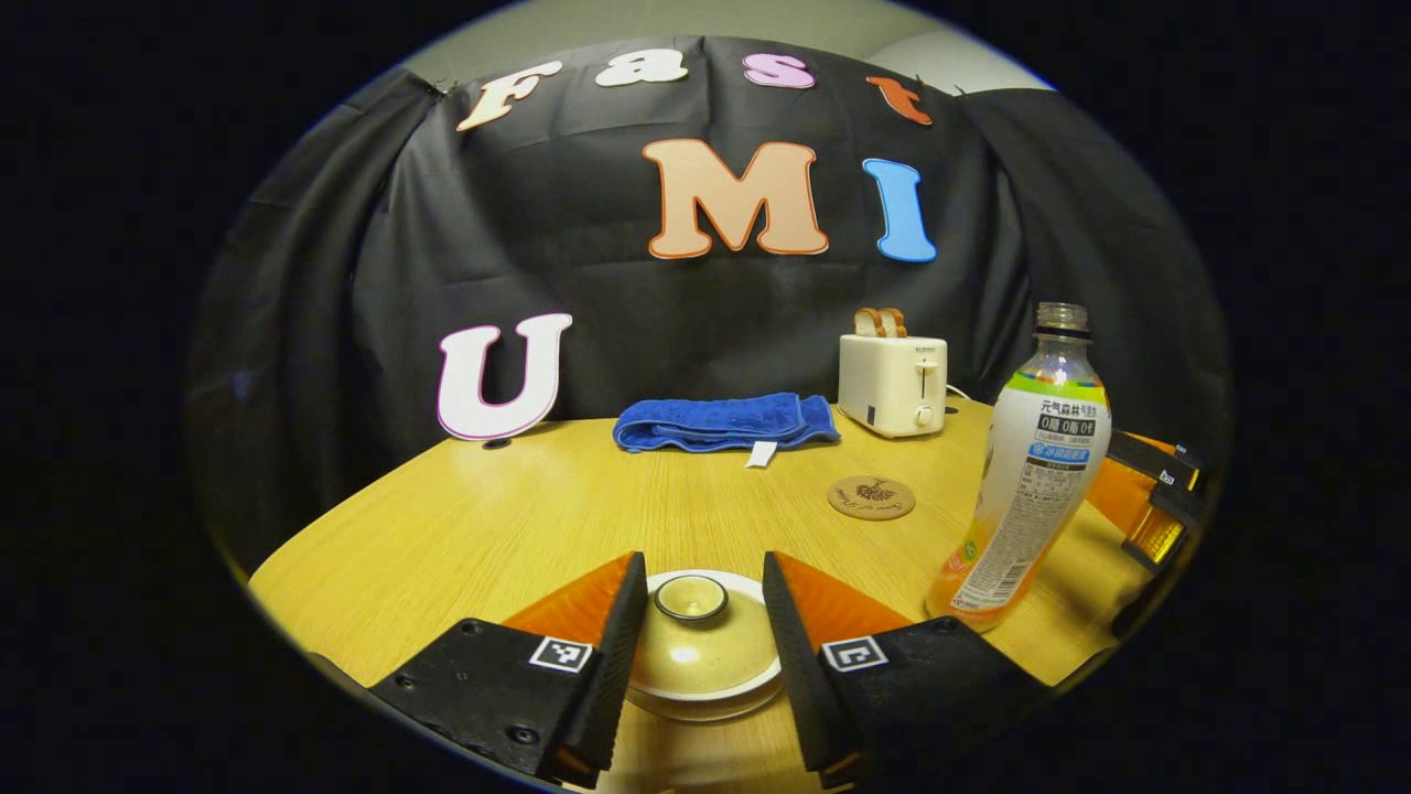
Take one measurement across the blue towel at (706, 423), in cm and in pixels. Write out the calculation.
Physical span: about 33.5 cm
Edge pixels: (614, 427), (832, 418)
Span in pixels = sqrt((832 - 614)^2 + (427 - 418)^2) = 218 px
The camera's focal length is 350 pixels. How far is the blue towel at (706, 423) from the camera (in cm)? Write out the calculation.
Depth = focal length * physical span / span in pixels = 350 * 33.5 / 218 = 53.8 cm
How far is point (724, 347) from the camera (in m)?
0.660
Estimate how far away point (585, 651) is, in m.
0.065
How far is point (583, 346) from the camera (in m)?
0.651
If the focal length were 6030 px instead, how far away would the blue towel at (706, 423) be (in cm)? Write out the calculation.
Depth = focal length * physical span / span in pixels = 6030 * 33.5 / 218 = 926.6 cm
